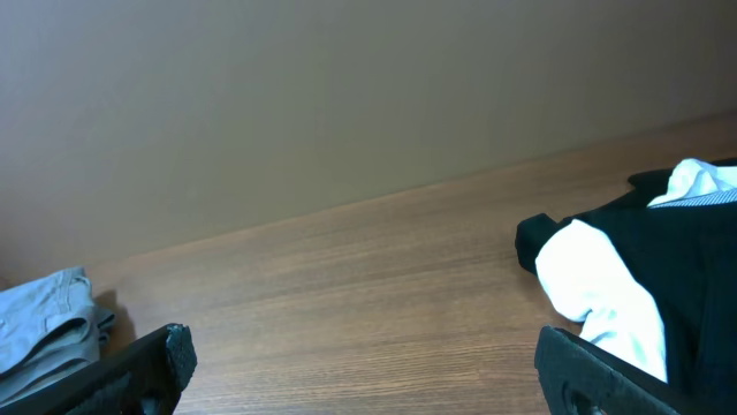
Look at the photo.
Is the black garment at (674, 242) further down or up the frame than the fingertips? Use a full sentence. In the frame, the black garment at (674, 242) appears further up.
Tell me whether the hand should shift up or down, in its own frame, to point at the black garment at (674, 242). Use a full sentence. For pointing at the black garment at (674, 242), the required vertical shift in gripper coordinates is down.
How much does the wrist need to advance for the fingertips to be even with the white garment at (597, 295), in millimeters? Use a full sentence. Projected onto the approach axis, the distance from the fingertips to the white garment at (597, 295) comes to 159 millimeters.
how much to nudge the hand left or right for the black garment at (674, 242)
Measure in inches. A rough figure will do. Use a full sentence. The off-center distance of the black garment at (674, 242) from the gripper centerline is 10 inches to the right.
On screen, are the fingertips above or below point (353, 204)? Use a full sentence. The fingertips appear below point (353, 204) in the photo.
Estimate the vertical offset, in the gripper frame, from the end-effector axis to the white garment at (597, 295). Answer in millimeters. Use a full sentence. For the arm to point straight at the white garment at (597, 295), its up/down shift in the end effector's frame is 109 millimeters down.
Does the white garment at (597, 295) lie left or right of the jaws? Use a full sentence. To grasp the white garment at (597, 295), the jaws have to slide right.
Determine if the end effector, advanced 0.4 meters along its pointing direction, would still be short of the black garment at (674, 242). no
